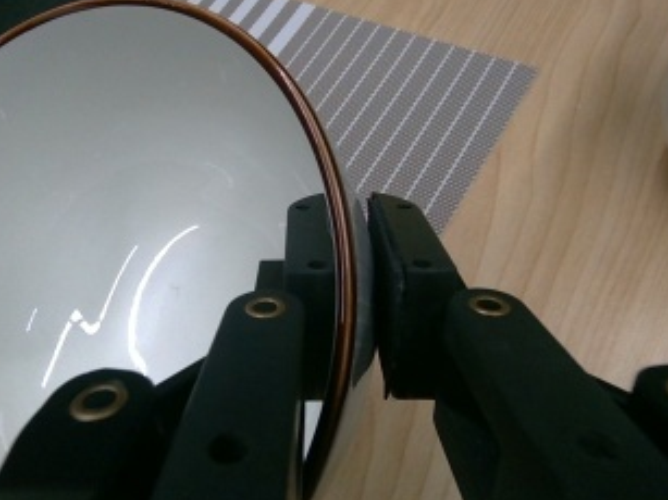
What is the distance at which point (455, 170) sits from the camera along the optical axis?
245 millimetres

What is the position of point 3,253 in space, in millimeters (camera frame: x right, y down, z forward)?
(-113, 1, 158)

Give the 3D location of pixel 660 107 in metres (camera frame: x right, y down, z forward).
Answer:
(0.164, -0.072, 0.241)

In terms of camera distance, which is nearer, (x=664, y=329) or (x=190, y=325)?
(x=190, y=325)

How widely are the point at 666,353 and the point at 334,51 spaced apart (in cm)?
23.8

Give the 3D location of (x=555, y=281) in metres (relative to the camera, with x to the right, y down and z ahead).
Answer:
(0.100, 0.014, 0.214)

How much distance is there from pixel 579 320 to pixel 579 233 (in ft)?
0.137

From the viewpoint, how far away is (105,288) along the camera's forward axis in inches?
6.63

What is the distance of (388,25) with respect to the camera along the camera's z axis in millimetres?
299

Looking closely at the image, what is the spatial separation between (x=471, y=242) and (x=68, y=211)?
172 millimetres

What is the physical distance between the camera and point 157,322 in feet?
0.549

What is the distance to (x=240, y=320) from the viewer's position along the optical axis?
0.071 metres

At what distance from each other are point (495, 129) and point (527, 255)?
73 millimetres

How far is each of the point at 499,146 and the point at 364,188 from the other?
73 millimetres

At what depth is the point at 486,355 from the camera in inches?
2.50

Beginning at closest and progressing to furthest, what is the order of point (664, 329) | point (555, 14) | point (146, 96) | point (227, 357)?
point (227, 357) → point (146, 96) → point (664, 329) → point (555, 14)

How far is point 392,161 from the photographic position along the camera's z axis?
0.830 feet

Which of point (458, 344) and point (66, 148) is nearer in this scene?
point (458, 344)

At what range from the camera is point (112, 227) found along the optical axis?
166 mm

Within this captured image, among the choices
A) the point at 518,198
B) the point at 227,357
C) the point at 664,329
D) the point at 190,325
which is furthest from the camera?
the point at 518,198

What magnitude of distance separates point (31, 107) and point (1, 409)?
9.9cm

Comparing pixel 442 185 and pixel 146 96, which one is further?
pixel 442 185

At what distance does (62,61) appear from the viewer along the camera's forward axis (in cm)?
12.8
